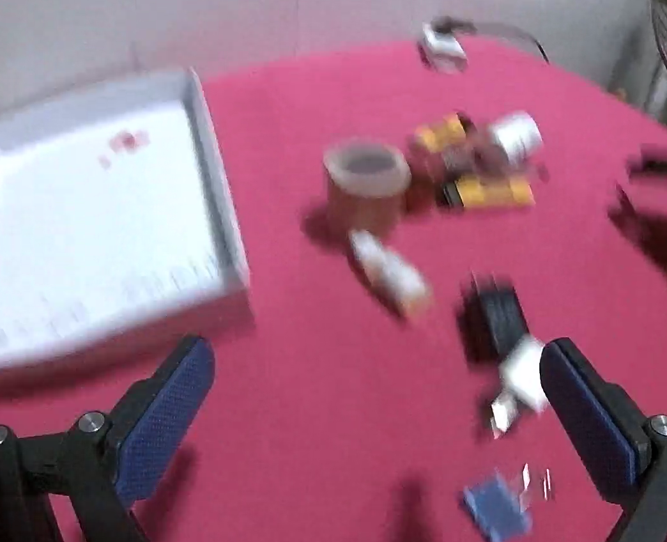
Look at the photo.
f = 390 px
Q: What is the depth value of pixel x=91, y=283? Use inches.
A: 8.7 in or so.
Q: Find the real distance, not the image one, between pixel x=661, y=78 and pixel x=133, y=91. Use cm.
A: About 233.1 cm apart.
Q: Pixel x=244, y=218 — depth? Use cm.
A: I'd say 27.1 cm.
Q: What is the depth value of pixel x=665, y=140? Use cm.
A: The depth is 39.8 cm.
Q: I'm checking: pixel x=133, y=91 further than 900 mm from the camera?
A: No
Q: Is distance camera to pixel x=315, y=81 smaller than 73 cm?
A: Yes
